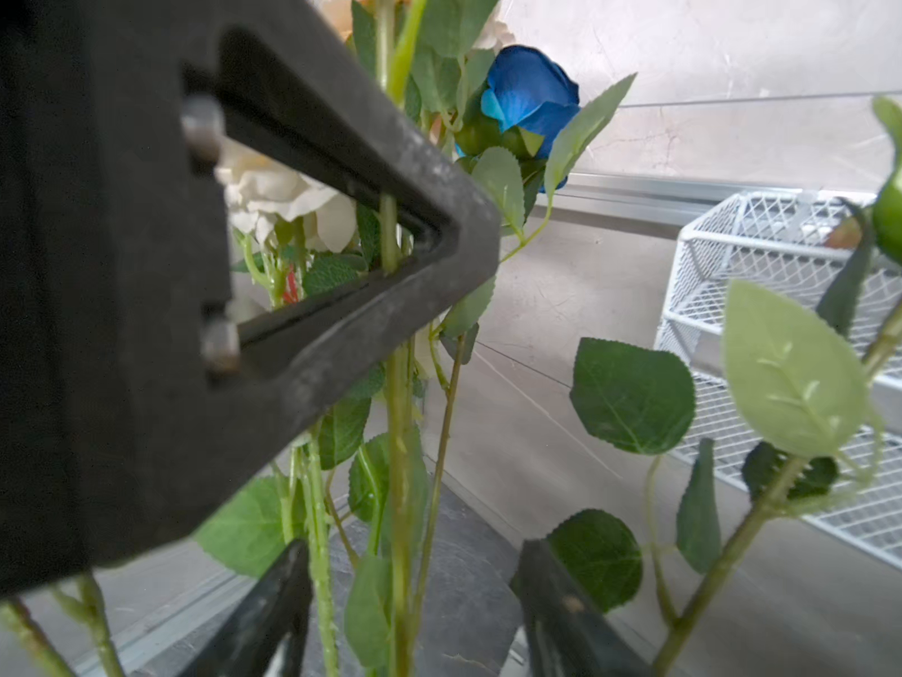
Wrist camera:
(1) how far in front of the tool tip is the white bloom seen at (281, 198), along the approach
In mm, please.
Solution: 56mm
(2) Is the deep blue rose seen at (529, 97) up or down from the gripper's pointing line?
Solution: up
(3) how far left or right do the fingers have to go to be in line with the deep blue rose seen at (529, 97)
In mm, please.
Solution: right by 45mm
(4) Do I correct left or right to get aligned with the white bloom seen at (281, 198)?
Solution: left
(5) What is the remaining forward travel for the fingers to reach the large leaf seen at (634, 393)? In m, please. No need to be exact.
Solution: 0.05m
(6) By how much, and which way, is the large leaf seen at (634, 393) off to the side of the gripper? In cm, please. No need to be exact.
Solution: right by 8cm
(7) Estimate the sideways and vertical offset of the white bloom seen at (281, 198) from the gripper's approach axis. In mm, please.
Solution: left by 43mm / up by 72mm
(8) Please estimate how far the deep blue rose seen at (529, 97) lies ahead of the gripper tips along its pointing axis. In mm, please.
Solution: 129mm
